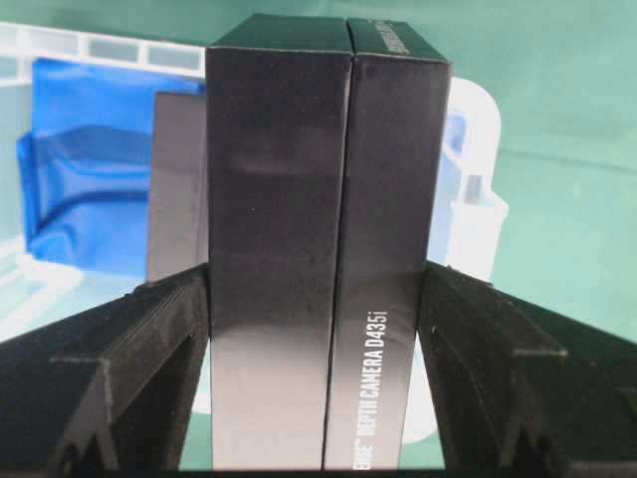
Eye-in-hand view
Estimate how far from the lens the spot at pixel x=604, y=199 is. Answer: ~0.464 m
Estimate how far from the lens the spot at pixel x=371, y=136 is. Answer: ~0.125 m
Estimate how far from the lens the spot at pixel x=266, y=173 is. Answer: ~0.127 m
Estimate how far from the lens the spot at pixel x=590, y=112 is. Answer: ~0.447 m
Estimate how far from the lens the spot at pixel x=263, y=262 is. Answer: ~0.137 m
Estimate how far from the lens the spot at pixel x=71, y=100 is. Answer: ~0.470 m
